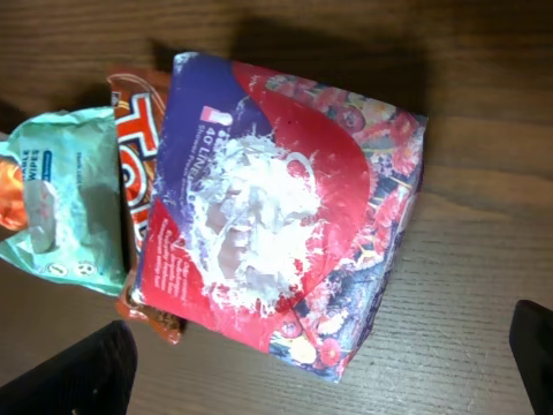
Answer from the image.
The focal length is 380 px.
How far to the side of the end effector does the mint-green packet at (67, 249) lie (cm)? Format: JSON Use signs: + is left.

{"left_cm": 15.1}

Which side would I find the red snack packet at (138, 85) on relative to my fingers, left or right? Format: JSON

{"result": "left"}

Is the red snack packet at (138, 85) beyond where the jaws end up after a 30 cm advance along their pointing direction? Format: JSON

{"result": false}

